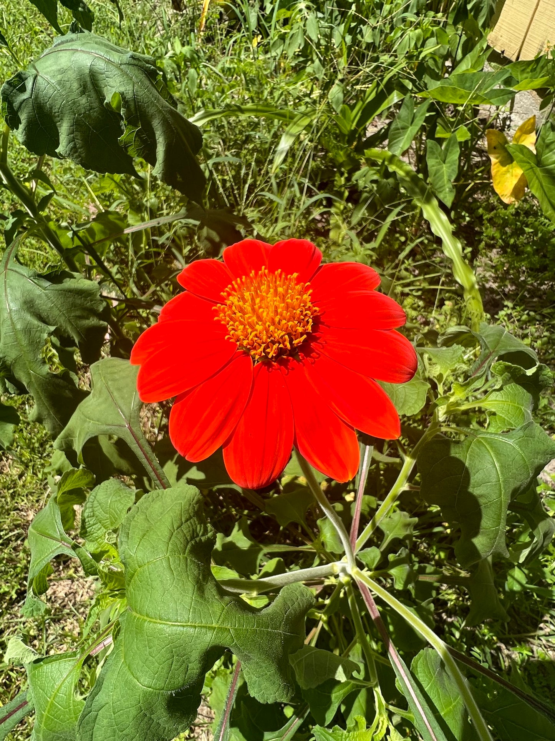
Grasp planning: width of the yellow disc floret, in centimeters? Answer: The width across the yellow disc floret works out to 2.8 cm.
What distance is the yellow disc floret from the camera at, in centimeters? Answer: The z-distance from the camera to the yellow disc floret is 20.6 cm.
I need the width of the mexican sunflower. (Unit: centimeters) Answer: A gripper closing on the mexican sunflower needs an opening of about 8.2 cm.
The red petal at pixel x=320, y=427 — how long is it, in centimeters? Answer: Tip to tip, the red petal at pixel x=320, y=427 measures about 3.6 cm.
